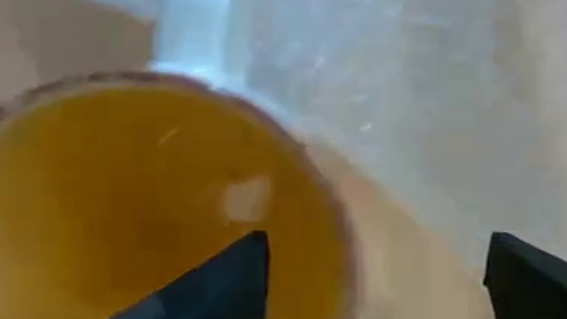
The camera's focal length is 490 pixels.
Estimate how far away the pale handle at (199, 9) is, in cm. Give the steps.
True span ≈ 2.2 cm
Endpoints: (163, 5), (229, 14)
Span in pixels = sqrt((229 - 163)^2 + (14 - 5)^2) = 67 px
Depth = focal length * true span / span in pixels = 490 * 2.2 / 67 = 16.1 cm
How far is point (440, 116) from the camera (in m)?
0.194
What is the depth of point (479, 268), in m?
0.213
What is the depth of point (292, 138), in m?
0.186
